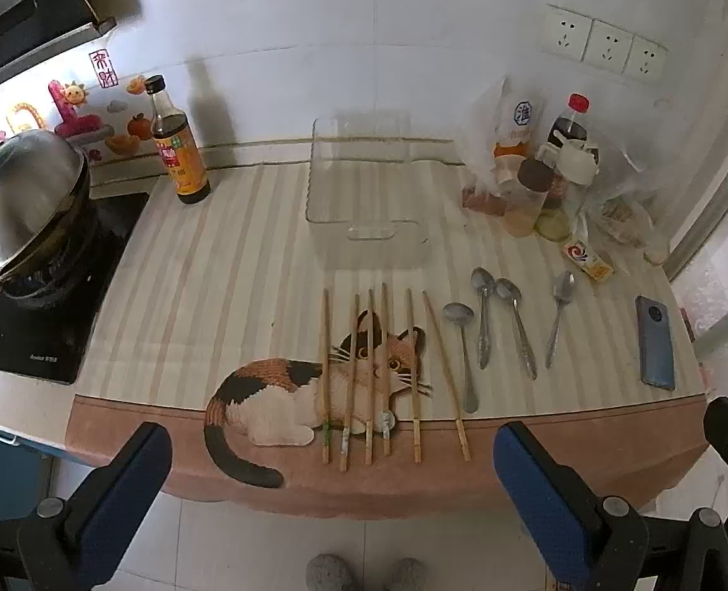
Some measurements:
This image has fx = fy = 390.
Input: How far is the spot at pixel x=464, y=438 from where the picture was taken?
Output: approximately 0.412 m
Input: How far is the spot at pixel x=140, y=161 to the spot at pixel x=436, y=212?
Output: approximately 0.577 m
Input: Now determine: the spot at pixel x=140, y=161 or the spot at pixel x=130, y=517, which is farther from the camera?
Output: the spot at pixel x=140, y=161
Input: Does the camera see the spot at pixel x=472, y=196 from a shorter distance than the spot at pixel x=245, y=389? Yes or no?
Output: no
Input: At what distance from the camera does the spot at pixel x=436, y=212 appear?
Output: approximately 0.617 m
